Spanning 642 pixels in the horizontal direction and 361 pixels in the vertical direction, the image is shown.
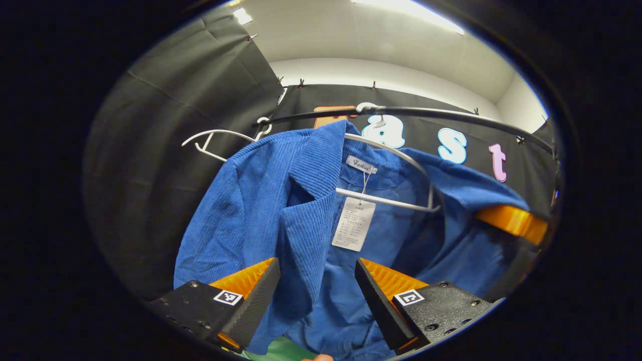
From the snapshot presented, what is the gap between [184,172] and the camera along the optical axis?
49.7cm

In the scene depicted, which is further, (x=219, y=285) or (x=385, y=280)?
(x=385, y=280)

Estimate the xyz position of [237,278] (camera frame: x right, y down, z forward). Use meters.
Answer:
(-0.063, 0.083, 0.090)

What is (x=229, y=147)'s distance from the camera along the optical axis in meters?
0.740

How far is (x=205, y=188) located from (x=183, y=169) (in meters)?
0.174

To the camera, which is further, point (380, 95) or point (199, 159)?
point (380, 95)

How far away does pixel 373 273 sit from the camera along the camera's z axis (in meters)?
0.109

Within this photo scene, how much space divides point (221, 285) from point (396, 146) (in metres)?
0.829

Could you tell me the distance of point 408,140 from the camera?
2.304 feet

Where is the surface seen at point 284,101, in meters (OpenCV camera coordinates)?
(-0.269, -0.702, 1.034)

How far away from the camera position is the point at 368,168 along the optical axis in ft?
0.797

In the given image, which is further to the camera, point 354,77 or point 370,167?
point 354,77

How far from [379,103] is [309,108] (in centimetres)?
45.3

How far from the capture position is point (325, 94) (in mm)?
954

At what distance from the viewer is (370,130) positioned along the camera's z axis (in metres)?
0.773

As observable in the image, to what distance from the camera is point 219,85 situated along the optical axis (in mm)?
522

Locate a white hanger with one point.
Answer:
[385, 201]

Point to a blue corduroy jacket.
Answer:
(260, 210)

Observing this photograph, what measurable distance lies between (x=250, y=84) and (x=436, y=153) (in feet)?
3.684
